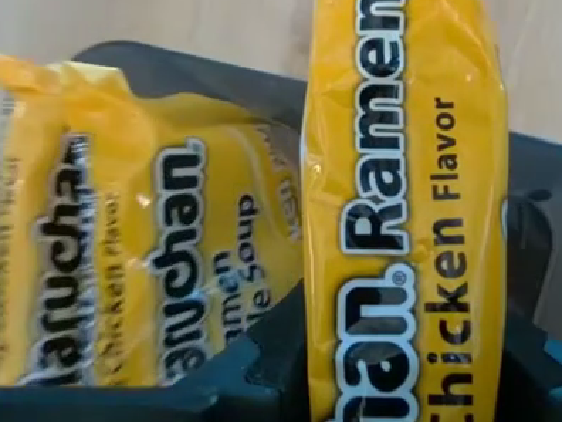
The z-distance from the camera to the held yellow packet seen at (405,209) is 64 millimeters.
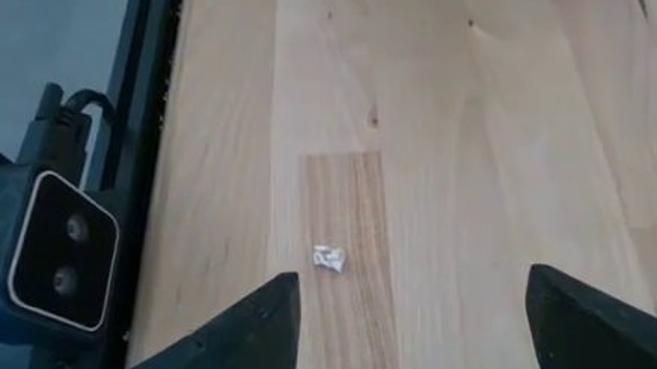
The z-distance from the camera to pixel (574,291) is 87 millimeters.
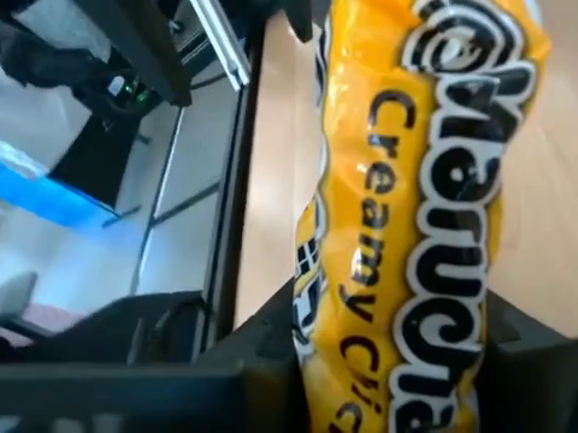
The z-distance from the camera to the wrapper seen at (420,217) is 54 millimeters.
